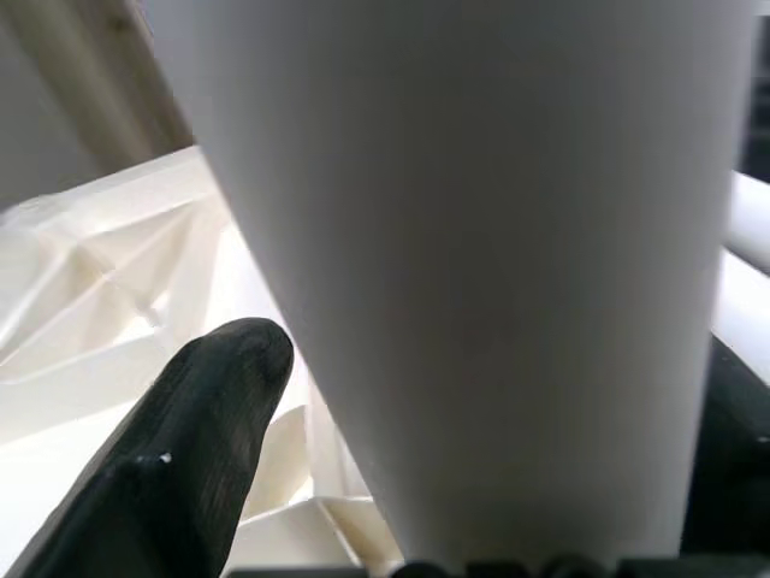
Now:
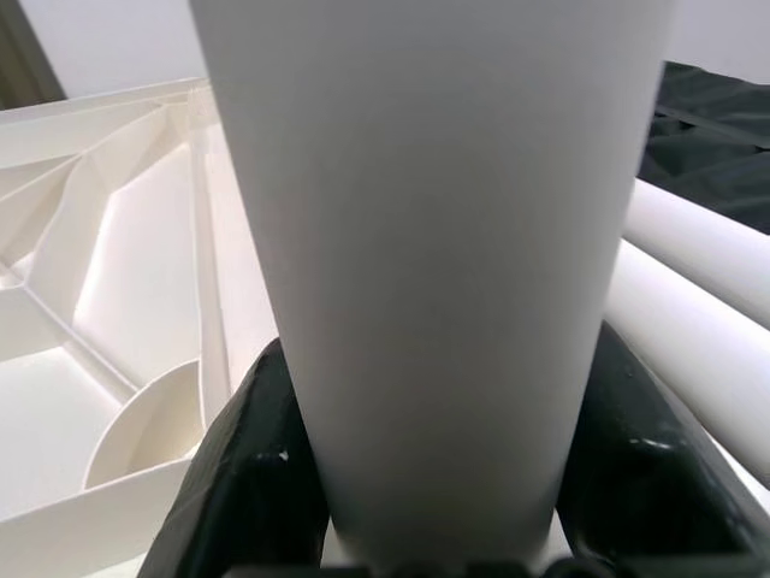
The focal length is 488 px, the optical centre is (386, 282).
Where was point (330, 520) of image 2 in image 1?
out of view
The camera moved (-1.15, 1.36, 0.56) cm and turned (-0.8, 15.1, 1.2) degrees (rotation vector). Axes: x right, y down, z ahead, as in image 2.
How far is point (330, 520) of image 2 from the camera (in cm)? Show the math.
Same point in image 1: out of view, so can't triangulate
Depth ≈ 6.9 cm
